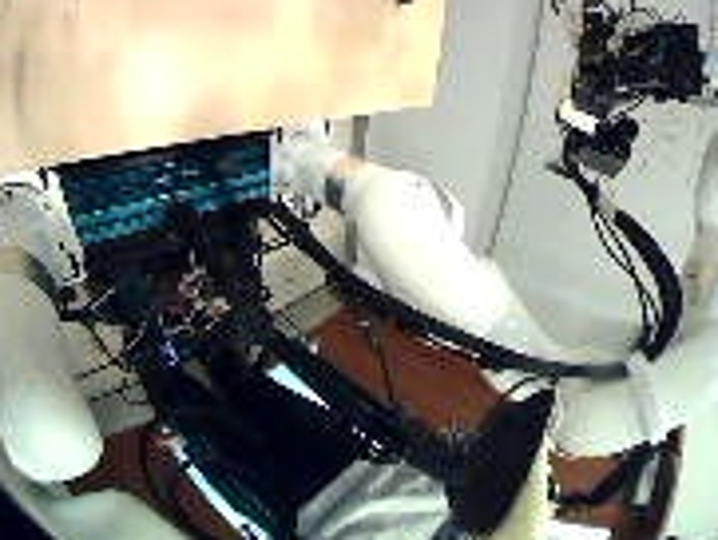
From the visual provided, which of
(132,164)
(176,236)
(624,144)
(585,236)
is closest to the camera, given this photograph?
(624,144)

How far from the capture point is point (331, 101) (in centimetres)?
45.6

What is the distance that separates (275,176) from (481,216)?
1001mm

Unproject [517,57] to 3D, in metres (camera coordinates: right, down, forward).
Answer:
(0.578, -0.712, 0.787)

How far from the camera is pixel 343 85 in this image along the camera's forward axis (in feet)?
1.481

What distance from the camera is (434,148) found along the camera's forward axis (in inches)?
48.45

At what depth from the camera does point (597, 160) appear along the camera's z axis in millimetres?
271

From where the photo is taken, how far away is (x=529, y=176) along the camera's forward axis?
100.0 cm

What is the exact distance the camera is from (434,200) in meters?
0.310

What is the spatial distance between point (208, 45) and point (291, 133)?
0.712 feet

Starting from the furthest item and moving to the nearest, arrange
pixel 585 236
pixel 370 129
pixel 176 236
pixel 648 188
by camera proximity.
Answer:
pixel 370 129 → pixel 585 236 → pixel 648 188 → pixel 176 236

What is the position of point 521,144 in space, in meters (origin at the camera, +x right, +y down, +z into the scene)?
(0.611, -0.421, 0.957)

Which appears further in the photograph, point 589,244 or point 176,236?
point 589,244

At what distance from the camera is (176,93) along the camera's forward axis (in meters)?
0.289

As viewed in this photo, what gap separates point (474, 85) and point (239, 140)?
3.188 ft

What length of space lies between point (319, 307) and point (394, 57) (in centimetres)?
163.2

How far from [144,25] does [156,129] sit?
0.394 ft

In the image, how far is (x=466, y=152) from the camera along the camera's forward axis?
3.728 ft

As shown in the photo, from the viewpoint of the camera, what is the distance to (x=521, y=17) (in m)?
0.690

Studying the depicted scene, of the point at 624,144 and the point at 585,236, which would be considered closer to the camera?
the point at 624,144

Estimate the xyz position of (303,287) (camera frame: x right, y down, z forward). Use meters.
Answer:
(-0.330, 0.117, 1.920)

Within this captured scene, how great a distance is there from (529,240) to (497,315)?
3.333 feet

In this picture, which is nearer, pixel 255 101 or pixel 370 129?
pixel 255 101
